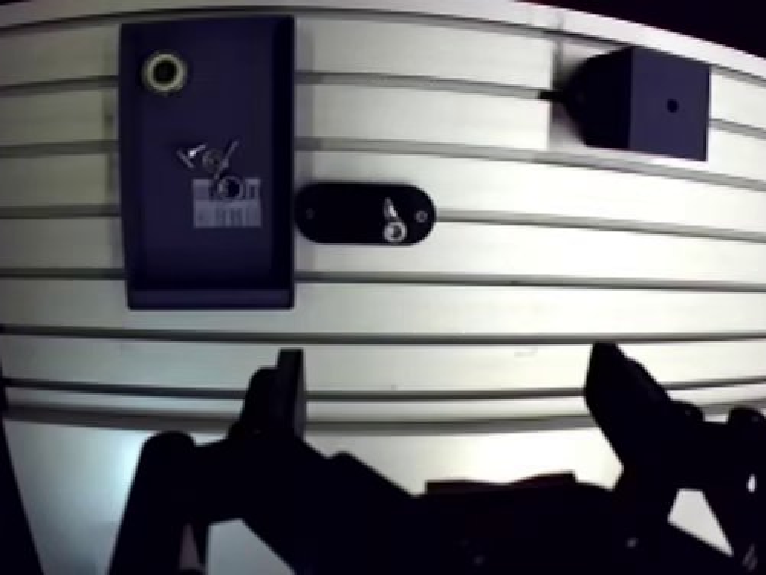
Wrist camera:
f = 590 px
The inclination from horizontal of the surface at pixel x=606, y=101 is 84 degrees.
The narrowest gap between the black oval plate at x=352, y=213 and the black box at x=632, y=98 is 130 mm.
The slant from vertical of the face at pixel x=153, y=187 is 87 degrees.
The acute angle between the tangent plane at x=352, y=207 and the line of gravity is 73 degrees.
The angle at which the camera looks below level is 74 degrees.
